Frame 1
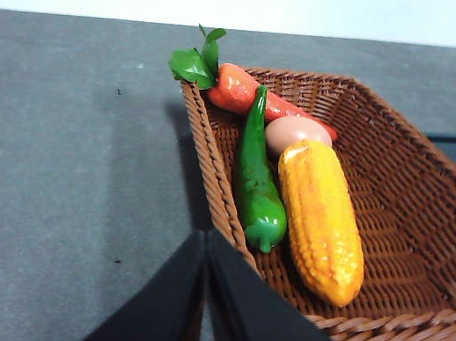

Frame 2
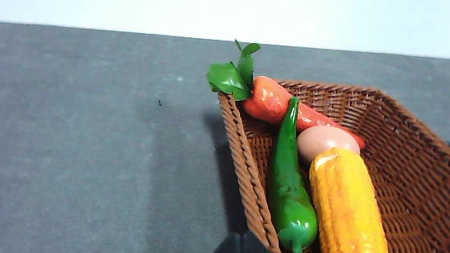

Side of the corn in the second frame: right.
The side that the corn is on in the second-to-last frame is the right.
